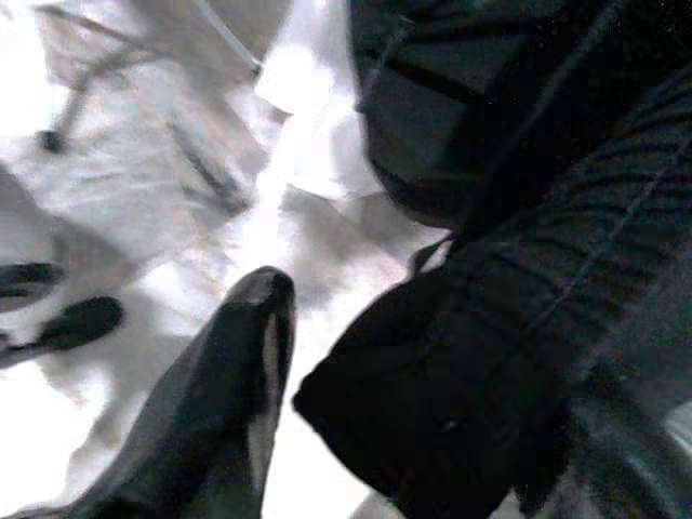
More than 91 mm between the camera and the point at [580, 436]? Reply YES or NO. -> NO
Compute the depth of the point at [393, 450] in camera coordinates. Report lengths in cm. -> Roughly 7.5 cm.
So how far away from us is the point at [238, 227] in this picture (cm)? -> Looks like 84.7 cm.
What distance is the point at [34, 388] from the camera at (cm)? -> The depth is 63.6 cm.
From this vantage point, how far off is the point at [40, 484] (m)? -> The point at [40, 484] sits about 0.594 m away.
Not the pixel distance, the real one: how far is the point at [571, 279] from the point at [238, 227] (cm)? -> They're about 81.7 cm apart.
